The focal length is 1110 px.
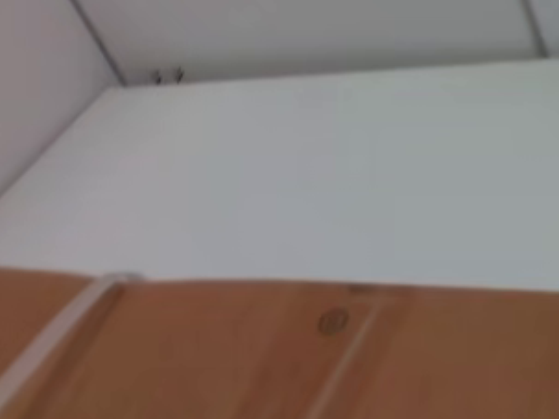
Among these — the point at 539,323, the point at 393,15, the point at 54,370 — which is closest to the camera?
the point at 539,323

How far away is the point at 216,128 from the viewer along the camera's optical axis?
80.0 centimetres

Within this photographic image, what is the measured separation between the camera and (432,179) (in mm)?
630

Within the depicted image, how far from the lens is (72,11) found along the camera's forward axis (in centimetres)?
90.4

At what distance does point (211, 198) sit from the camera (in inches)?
28.50

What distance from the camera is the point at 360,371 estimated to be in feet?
1.595

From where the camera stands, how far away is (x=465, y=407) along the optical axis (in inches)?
17.41

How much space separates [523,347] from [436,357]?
0.126 feet

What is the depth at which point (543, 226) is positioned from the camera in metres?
0.553

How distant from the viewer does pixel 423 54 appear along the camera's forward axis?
0.734 metres

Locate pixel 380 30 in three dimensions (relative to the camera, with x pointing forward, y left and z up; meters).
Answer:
(0.738, -0.067, 0.120)

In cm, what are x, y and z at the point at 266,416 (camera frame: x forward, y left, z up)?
(49.1, 0.5, -8.8)

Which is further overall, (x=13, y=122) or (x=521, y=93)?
(x=13, y=122)

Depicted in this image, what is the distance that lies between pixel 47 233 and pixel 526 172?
34.7cm

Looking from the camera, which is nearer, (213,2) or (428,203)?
(428,203)

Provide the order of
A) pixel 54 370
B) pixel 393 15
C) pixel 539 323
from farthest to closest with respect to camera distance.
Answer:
pixel 393 15 > pixel 54 370 > pixel 539 323

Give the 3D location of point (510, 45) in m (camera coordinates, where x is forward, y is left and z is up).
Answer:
(0.689, -0.145, 0.103)

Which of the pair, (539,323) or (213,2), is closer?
(539,323)

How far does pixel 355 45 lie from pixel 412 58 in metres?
0.044

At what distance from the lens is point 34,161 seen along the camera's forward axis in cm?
89.1

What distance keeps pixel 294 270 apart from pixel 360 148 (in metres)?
0.108

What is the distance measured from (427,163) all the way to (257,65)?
0.735ft

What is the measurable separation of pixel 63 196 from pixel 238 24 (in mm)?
173
